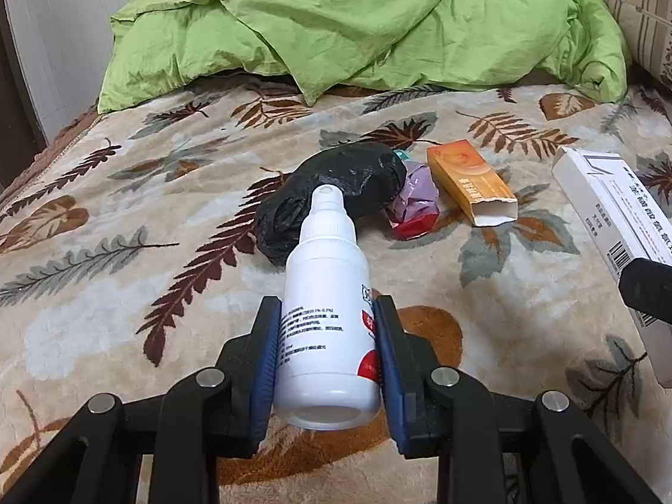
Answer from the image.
Question: Not the length, the width: how wide is the white spray bottle at (327, 367)?
Answer: Around 2.7 cm.

Question: Which is nearer to us in this shot, the orange packet at (456, 165) or the white spray bottle at (327, 367)?
Answer: The white spray bottle.

Question: So how far away from us is the leaf-print blanket at (121, 267) in this picture?
Answer: Around 27.4 cm.

